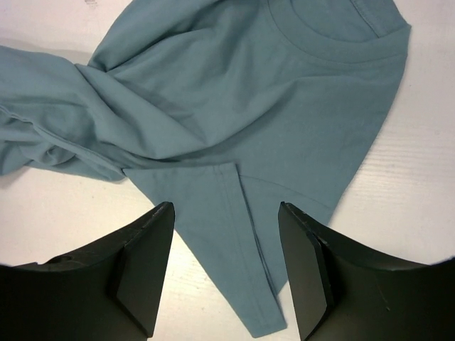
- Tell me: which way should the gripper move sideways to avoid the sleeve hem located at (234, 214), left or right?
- left
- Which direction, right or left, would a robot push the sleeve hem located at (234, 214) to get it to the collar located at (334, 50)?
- right
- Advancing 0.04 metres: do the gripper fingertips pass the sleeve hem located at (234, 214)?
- no
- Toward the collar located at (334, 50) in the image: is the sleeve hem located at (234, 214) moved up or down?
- up
